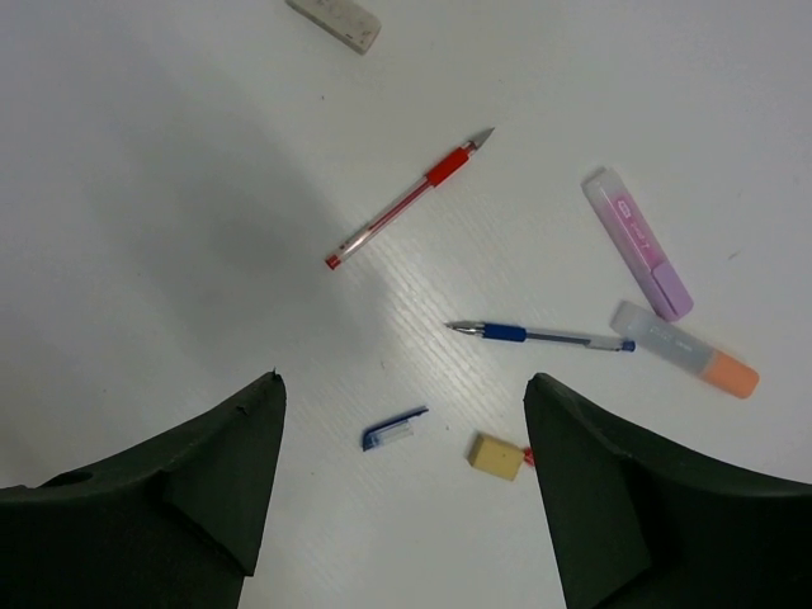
In the picture, if the blue pen at pixel (475,329) slid a little to the right, would the sideways gap between the blue pen at pixel (475,329) and the pink marker at pixel (615,208) widen?
no
Suppose a robot labels objects in order along a horizontal pass, and the pink marker at pixel (615,208) gets an earlier label than the red pen at pixel (458,157). Did it start at the left or right?
right
To tap the blue pen at pixel (475,329) on the edge farthest from the gripper, which edge should the gripper aim for, right or left as seen by the camera?
right
